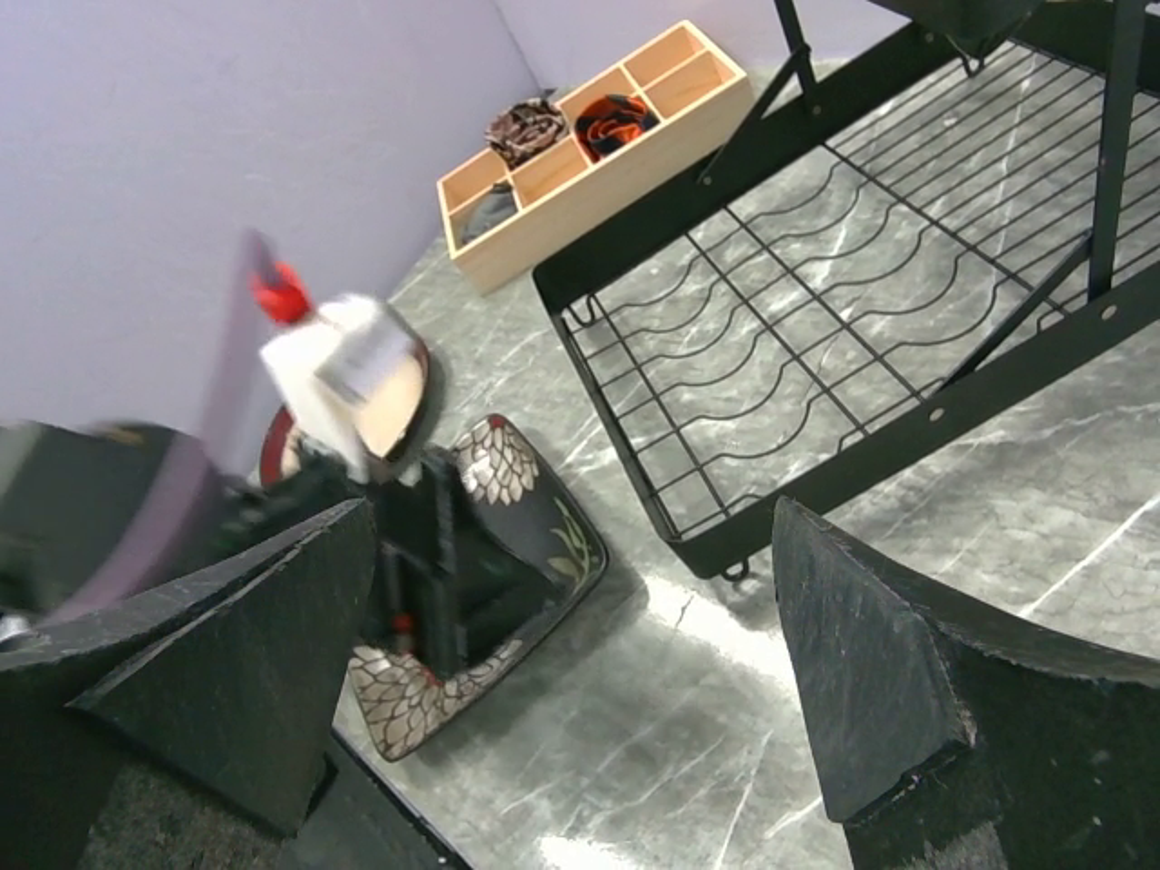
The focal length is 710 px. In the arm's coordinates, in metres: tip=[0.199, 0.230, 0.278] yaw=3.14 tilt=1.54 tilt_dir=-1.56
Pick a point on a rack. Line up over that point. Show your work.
Rack: at (794, 348)
Where the gripper would land: (856, 782)
Offset right in the picture ≈ 0.020 m, after correcting for the viewing angle (in raw pixels, the point is left of the landing spot)
Offset up in the picture ≈ 0.263 m
Picture right, in the arm's axes = (cos(yaw), sin(yaw)) = (cos(3.14), sin(3.14)) = (-1.000, 0.002)
Picture up, in the arm's axes = (-sin(yaw), cos(yaw)) = (-0.002, -1.000)
Move = offset right * picture right + offset up * picture up = 0.020 * (-1.000, 0.002) + 0.263 * (-0.002, -1.000) = (-0.021, -0.263) m
New position = tip + move = (0.199, 0.230) + (-0.021, -0.263) = (0.178, -0.033) m
Distance to move = sqrt((-0.021)^2 + (-0.263)^2) = 0.264 m
Lined up before the move (within 0.02 m)? 0.264 >= 0.02, so no
